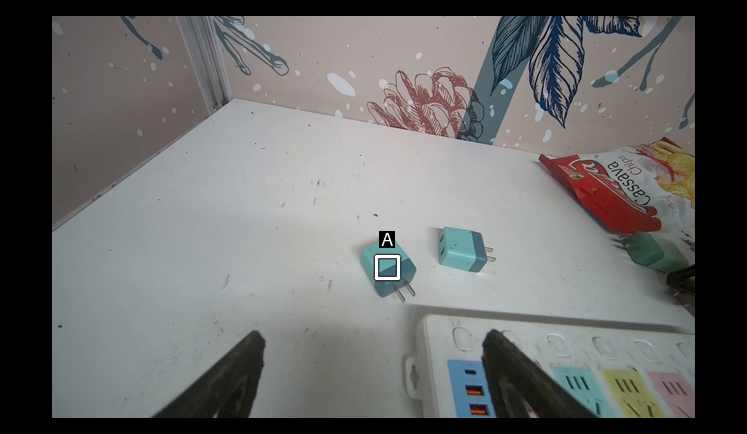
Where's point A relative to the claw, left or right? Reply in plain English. right
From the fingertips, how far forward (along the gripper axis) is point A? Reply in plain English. Point A is 11.4 cm ahead.
